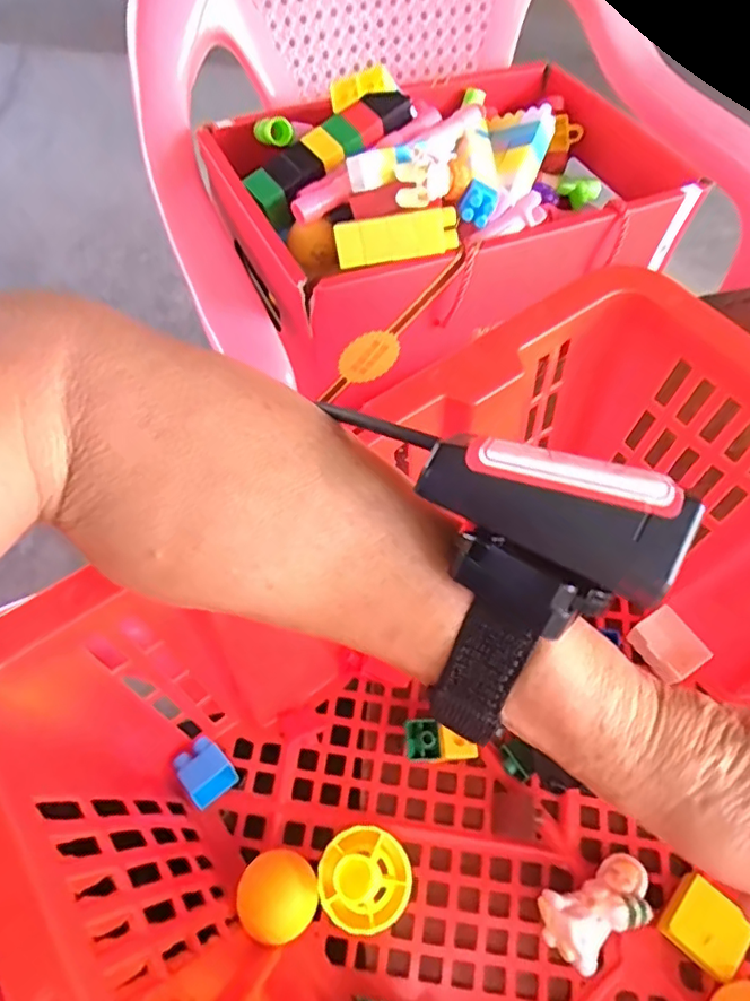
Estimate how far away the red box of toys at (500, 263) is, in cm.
53.0
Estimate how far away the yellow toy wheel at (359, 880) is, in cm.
29.5
